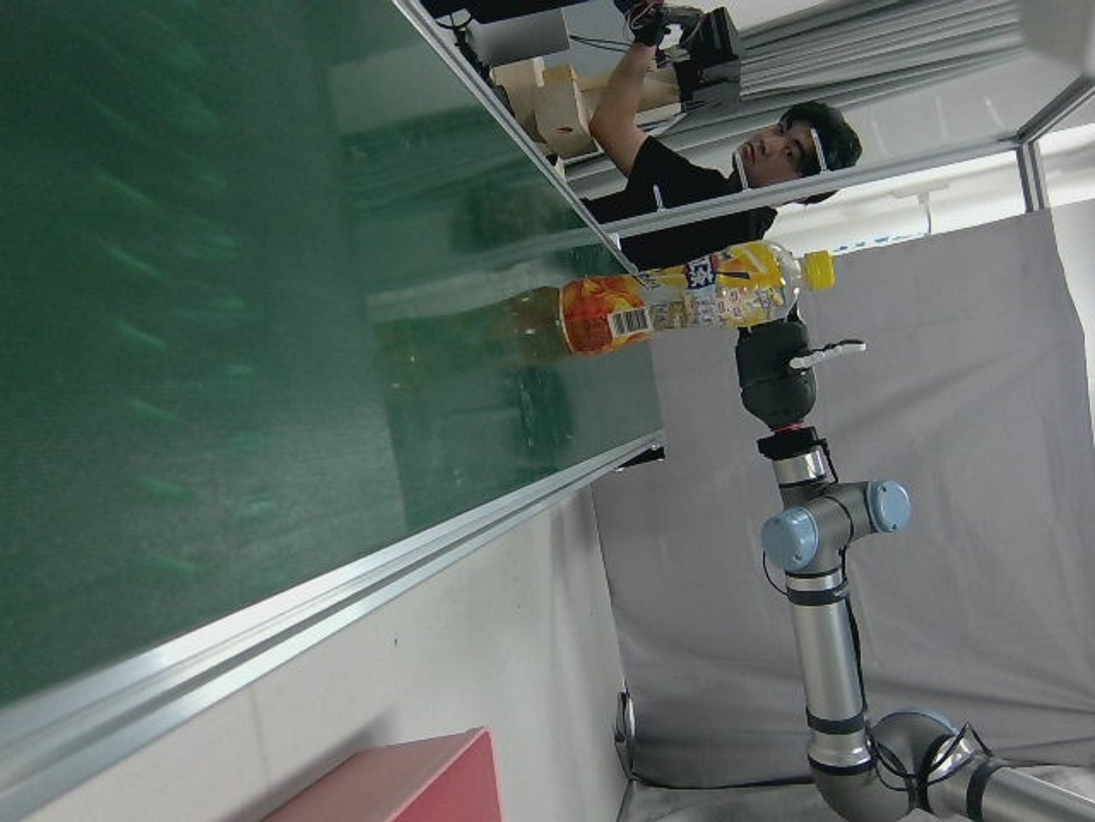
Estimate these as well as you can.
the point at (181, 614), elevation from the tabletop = 0.0 inches.
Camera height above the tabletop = 5.3 inches.
